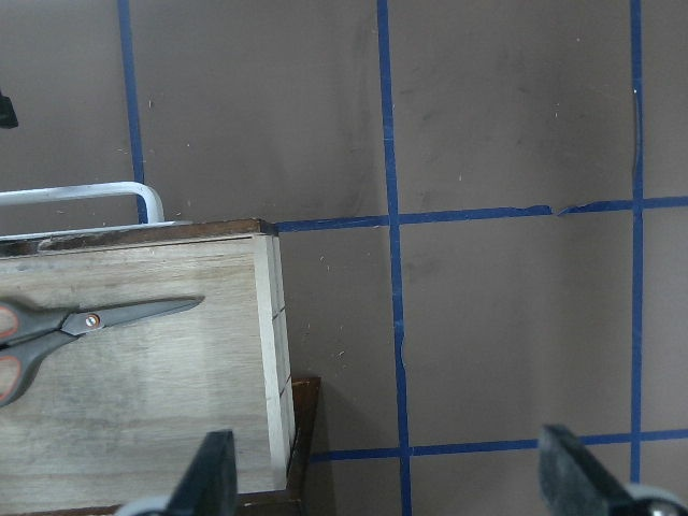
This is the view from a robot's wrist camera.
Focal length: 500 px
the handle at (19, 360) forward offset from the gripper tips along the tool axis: 20 cm
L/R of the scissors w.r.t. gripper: left
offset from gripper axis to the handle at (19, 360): 25 cm left and 4 cm down
